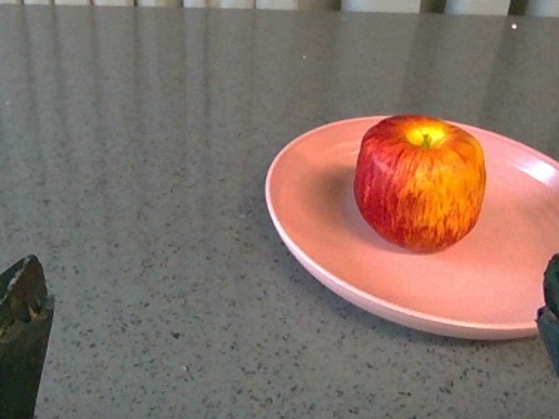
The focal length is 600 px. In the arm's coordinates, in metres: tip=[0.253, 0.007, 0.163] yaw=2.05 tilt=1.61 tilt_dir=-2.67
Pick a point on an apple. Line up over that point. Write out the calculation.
Apple: at (421, 183)
Where the gripper would land: below the image
Gap right in the image ≈ 0.090 m
Gap up in the image ≈ 0.172 m
Image right, in the arm's axes = (cos(yaw), sin(yaw)) = (cos(2.05), sin(2.05)) = (-0.461, 0.887)
Image up, in the arm's axes = (-sin(yaw), cos(yaw)) = (-0.887, -0.461)
Move = gap right × image right + gap up × image up = 0.090 × (-0.461, 0.887) + 0.172 × (-0.887, -0.461) = (-0.194, 0.001) m
New position = tip + move = (0.253, 0.007) + (-0.194, 0.001) = (0.059, 0.008) m
Distance to move = √((-0.194)² + 0.001²) = 0.194 m
Already lined up (within 0.02 m)? 0.194 ≥ 0.02, so no
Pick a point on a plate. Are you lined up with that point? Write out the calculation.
Plate: at (500, 272)
Where the gripper would land: below the image
Gap right in the image ≈ 0.142 m
Gap up in the image ≈ 0.169 m
Image right, in the arm's axes = (cos(yaw), sin(yaw)) = (cos(2.05), sin(2.05)) = (-0.461, 0.887)
Image up, in the arm's axes = (-sin(yaw), cos(yaw)) = (-0.887, -0.461)
Move = gap right × image right + gap up × image up = 0.142 × (-0.461, 0.887) + 0.169 × (-0.887, -0.461) = (-0.215, 0.048) m
New position = tip + move = (0.253, 0.007) + (-0.215, 0.048) = (0.038, 0.055) m
Distance to move = √((-0.215)² + 0.048²) = 0.220 m
Lined up (within 0.02 m)? 0.220 ≥ 0.02, so no
